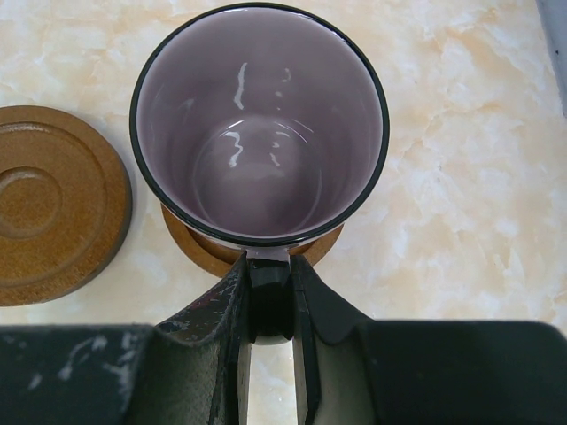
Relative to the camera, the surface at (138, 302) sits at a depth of 193 millimetres.
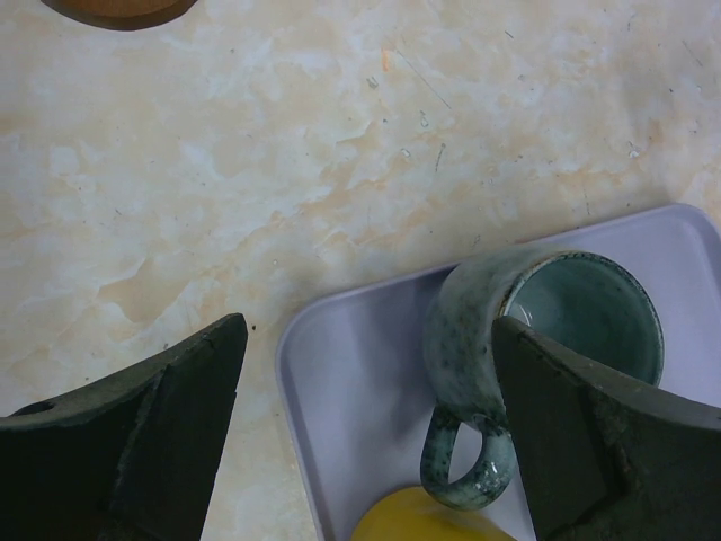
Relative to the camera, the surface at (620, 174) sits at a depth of 299 millimetres.
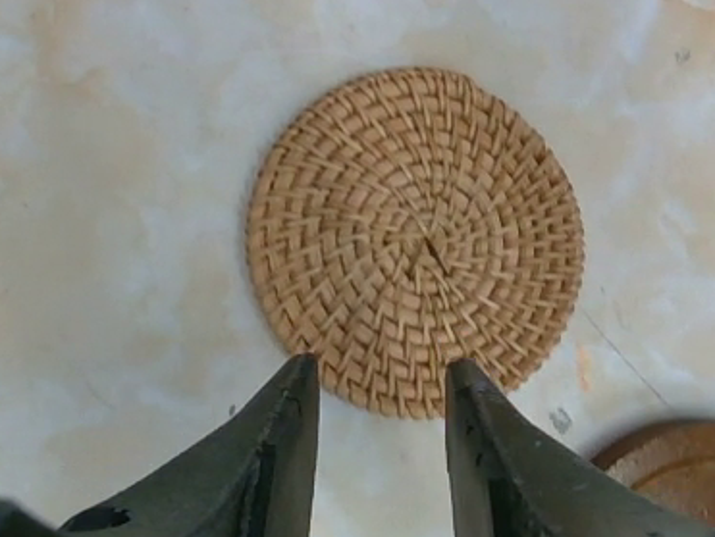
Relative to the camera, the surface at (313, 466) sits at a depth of 139 millimetres.
